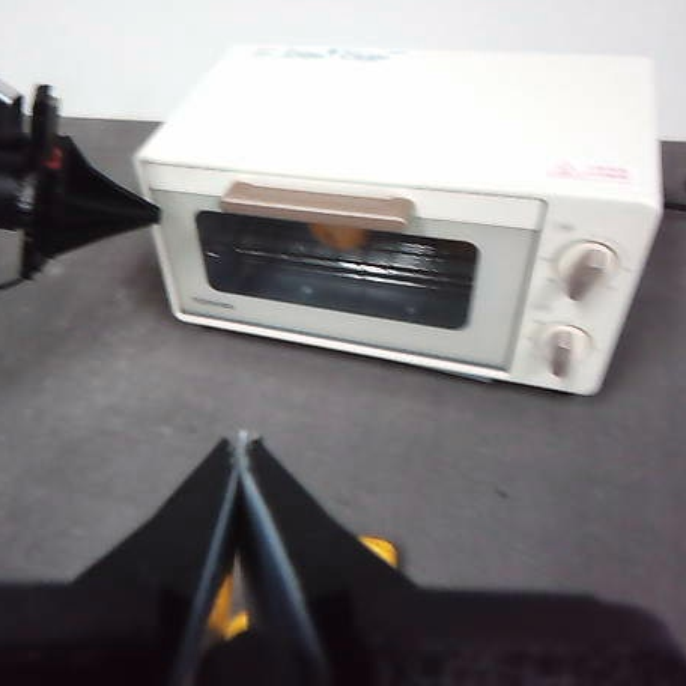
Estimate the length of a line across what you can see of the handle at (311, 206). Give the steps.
Real size ~ 13.1 cm
Endpoints: (222, 198), (411, 215)
Size in pixels = sqrt((411 - 222)**2 + (215 - 198)**2) = 190 px
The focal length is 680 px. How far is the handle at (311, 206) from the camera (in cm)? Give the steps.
Distance = focal length * real size / size in pixels = 680 * 13.1 / 190 = 46.9 cm
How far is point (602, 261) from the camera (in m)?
0.431
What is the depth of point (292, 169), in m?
0.473
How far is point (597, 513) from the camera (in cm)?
48.0
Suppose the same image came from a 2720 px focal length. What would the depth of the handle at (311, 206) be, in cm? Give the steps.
Distance = focal length * real size / size in pixels = 2720 * 13.1 / 190 = 187.5 cm
